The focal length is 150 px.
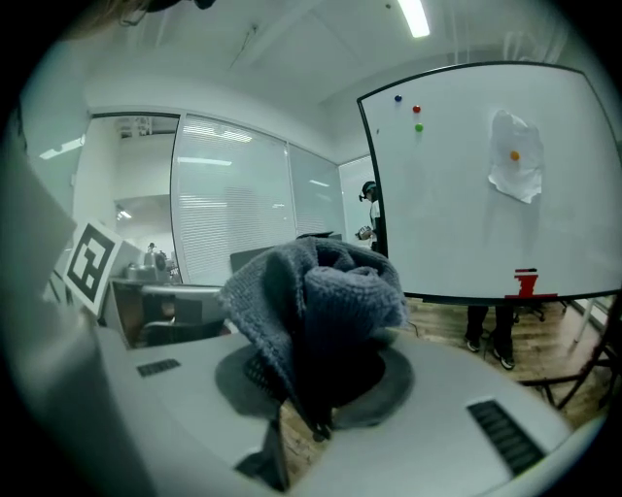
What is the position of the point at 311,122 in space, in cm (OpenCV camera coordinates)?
(-6.1, -221.7, 211.9)

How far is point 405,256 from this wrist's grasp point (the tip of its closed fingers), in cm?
55.1

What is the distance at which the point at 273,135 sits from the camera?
159.1cm

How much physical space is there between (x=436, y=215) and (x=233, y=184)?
64.41 inches

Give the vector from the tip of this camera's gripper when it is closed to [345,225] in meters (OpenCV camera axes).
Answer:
(0.620, -0.513, 2.784)

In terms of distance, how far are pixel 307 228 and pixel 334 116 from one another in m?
2.458

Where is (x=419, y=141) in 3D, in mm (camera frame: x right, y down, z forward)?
(386, -398, 403)

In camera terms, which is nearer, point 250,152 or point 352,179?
point 250,152

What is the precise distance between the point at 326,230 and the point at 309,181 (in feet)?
2.727

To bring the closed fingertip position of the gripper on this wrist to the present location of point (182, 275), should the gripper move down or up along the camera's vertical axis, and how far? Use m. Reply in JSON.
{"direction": "down", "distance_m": 0.174}

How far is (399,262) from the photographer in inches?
21.23

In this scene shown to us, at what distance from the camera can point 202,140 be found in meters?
1.030

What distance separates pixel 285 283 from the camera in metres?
0.069

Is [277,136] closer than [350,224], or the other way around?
[277,136]

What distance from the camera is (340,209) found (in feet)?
9.043

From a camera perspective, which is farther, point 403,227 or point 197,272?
point 197,272

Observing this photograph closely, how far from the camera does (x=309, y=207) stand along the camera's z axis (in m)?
2.125

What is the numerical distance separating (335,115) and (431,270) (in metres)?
3.360

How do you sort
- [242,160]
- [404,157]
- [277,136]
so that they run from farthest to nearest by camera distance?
[277,136], [242,160], [404,157]

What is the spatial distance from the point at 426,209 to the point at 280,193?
1.632 metres

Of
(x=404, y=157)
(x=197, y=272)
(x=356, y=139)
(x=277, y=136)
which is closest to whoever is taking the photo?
(x=404, y=157)

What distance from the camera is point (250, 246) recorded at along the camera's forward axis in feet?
4.820

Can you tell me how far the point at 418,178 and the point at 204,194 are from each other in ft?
5.155

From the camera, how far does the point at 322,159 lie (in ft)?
7.716

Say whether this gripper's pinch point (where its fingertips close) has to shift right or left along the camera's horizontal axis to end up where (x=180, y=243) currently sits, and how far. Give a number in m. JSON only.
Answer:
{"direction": "left", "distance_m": 1.131}

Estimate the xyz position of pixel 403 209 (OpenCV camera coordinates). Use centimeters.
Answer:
(33.8, -15.0, 50.0)

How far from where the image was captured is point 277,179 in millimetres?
1704
